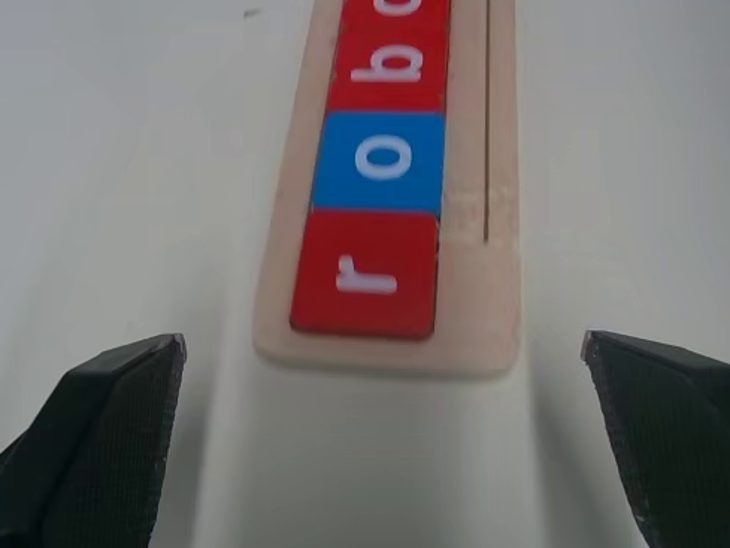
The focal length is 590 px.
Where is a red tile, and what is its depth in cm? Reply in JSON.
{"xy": [366, 263], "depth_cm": 13.5}
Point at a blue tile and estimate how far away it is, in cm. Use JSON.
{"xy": [379, 159], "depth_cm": 14.8}
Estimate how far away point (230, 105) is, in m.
0.176
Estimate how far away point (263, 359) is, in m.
0.138
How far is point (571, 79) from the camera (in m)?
0.166
